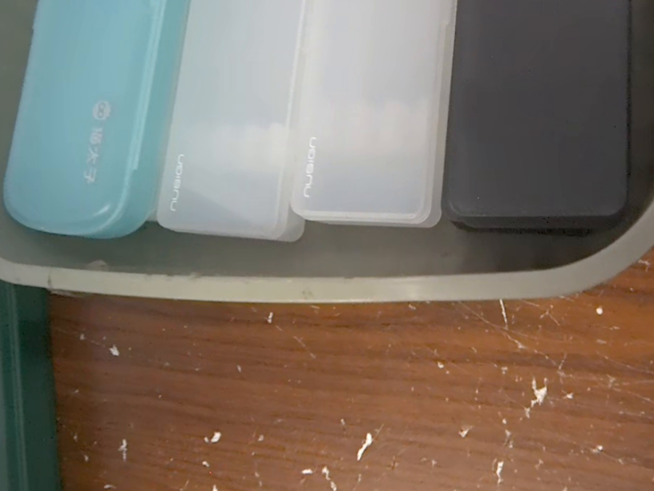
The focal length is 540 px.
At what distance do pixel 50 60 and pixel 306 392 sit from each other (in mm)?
209

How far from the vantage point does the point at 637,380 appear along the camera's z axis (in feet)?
0.687

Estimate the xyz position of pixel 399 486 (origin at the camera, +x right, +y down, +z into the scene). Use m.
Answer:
(0.036, 0.106, 0.255)

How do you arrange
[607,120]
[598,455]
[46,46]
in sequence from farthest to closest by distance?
1. [46,46]
2. [598,455]
3. [607,120]

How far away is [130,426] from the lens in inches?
13.09

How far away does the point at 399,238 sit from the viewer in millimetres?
268

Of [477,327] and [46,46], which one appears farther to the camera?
[46,46]

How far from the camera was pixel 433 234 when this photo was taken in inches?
10.16

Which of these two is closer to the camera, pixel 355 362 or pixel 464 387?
pixel 464 387

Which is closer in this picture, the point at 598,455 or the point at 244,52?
the point at 598,455

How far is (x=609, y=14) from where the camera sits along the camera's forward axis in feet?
0.619

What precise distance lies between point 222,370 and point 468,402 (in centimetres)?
13.5

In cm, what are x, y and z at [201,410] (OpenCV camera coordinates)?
(-6.1, 8.1, 31.3)

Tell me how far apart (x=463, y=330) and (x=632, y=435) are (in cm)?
8.6

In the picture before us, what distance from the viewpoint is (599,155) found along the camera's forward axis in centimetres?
18.3

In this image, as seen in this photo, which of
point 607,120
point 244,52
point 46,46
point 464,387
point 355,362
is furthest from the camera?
point 46,46

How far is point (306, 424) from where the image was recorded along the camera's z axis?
28.2 cm

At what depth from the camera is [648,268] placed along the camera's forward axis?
21.2 centimetres

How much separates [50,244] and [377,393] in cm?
18.1

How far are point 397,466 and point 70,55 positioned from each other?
25.6cm

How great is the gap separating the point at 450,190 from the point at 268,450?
16.1 cm

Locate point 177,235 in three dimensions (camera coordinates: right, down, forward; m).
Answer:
(-0.075, -0.005, 0.322)

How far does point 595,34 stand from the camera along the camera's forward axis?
7.52 inches
